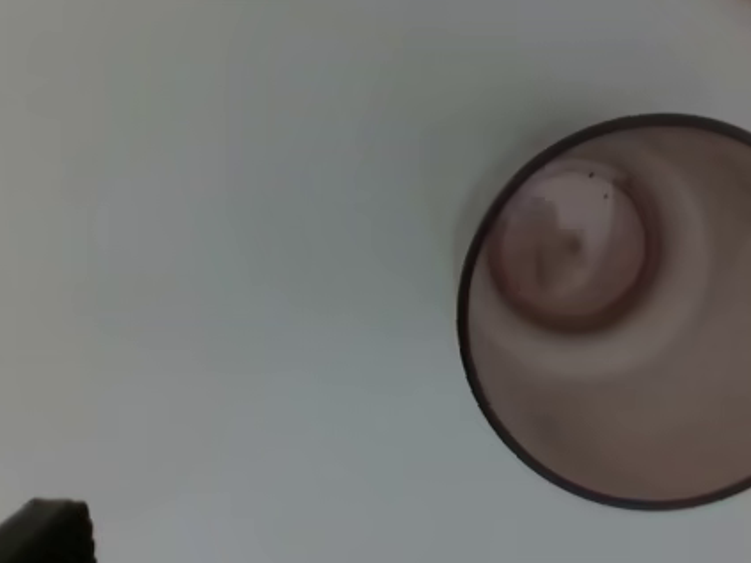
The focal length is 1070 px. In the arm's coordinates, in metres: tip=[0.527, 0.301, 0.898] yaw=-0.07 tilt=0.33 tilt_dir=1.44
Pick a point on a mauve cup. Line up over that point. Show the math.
Mauve cup: at (656, 306)
Going straight down, the gripper lands at: (411, 335)
Offset right in the picture ≈ 0.064 m
Offset up in the picture ≈ 0.007 m
Picture right, in the arm's axes = (cos(yaw), sin(yaw)) = (cos(-0.07), sin(-0.07)) = (0.998, -0.070)
Picture up, in the arm's axes = (-sin(yaw), cos(yaw)) = (0.070, 0.998)
Move = offset right × picture right + offset up × picture up = 0.064 × (0.998, -0.070) + 0.007 × (0.070, 0.998) = (0.064, 0.003) m
Target = tip + move = (0.527, 0.301) + (0.064, 0.003) = (0.591, 0.304) m
Length of the move = √(0.064² + 0.003²) = 0.064 m
Lined up to begin with (within 0.02 m)? 0.064 ≥ 0.02, so no
